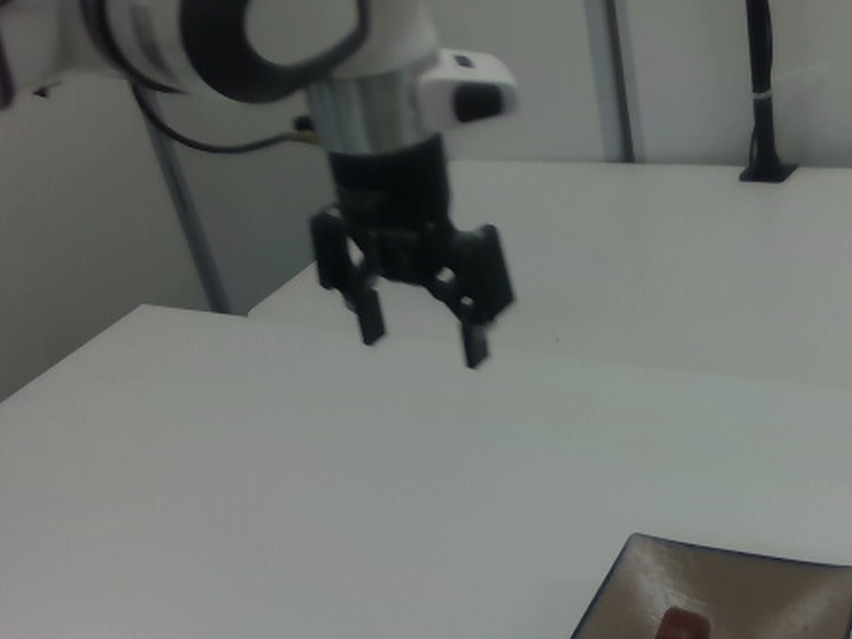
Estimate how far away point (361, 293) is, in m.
0.83
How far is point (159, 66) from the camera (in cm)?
63.2
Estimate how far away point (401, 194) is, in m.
0.74
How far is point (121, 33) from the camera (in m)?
0.64
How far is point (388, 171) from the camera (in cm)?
72.8
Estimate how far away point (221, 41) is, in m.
0.60
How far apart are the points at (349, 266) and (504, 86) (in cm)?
19.5
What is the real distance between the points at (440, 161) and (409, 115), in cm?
5.1
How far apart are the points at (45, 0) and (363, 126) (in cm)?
18.5
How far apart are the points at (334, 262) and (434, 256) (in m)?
0.09
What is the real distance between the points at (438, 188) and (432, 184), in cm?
0.6
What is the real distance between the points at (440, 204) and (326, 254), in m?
0.11
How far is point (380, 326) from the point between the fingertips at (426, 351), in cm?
4.5
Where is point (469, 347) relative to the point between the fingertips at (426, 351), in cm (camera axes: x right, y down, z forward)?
3.3, 0.0, -4.1
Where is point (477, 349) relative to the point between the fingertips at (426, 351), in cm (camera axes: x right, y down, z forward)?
3.8, 0.1, -3.8
